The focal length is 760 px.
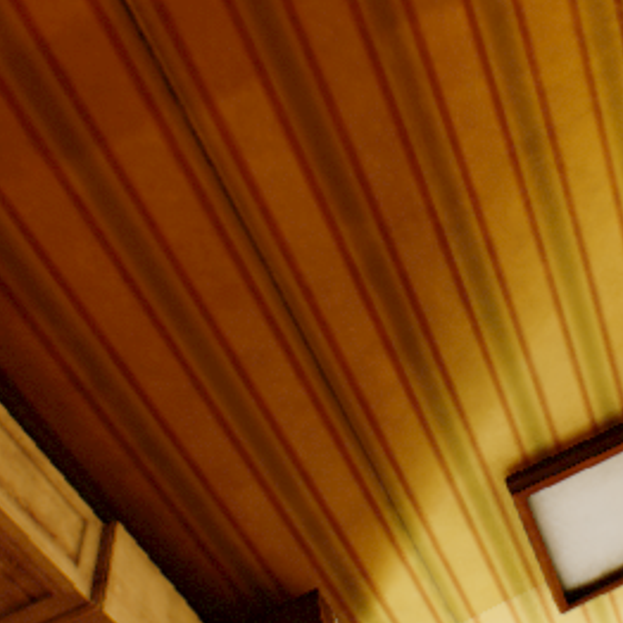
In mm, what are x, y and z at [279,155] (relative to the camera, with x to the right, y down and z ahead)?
(-38, -238, 1214)

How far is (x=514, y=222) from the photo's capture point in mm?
1295

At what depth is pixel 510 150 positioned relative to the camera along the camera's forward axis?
124 cm

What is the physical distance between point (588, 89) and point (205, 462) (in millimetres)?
940

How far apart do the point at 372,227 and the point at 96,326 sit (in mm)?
466

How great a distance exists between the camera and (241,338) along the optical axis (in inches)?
53.0

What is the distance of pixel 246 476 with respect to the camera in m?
1.47

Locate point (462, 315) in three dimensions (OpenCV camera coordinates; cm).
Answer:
(28, 1, 137)

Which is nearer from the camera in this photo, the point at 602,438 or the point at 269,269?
the point at 269,269

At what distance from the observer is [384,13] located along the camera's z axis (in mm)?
1134

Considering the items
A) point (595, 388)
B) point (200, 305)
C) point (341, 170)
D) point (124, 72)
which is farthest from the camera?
point (595, 388)

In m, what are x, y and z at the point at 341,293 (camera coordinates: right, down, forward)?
(0.06, -0.03, 1.33)

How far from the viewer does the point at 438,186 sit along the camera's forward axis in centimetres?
126

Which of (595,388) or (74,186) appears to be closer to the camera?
(74,186)

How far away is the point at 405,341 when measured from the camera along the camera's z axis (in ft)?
4.52

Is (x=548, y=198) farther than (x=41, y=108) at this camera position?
Yes

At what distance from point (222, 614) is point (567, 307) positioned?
0.94 metres

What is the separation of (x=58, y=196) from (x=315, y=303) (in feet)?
1.35

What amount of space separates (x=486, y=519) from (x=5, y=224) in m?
1.05

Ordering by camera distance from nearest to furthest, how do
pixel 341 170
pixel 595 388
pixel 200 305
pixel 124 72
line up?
1. pixel 124 72
2. pixel 341 170
3. pixel 200 305
4. pixel 595 388

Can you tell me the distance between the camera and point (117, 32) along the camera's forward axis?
112 cm

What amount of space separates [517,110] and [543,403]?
59 centimetres

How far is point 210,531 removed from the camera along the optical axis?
1.52 m
